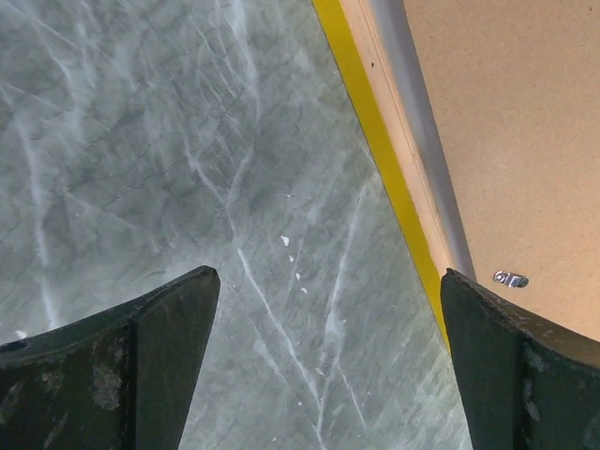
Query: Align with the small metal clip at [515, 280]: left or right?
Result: Hmm, right.
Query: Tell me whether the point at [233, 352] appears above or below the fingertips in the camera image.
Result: In the camera image, the point at [233, 352] is below the fingertips.
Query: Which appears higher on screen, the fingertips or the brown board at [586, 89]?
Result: In the photo, the brown board at [586, 89] appears higher than the fingertips.
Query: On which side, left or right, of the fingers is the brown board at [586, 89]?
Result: I'm going with right.
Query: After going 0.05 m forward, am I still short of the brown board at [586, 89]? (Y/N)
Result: Y.
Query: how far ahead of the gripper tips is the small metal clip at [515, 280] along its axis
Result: 0.05 m in the pointing direction.
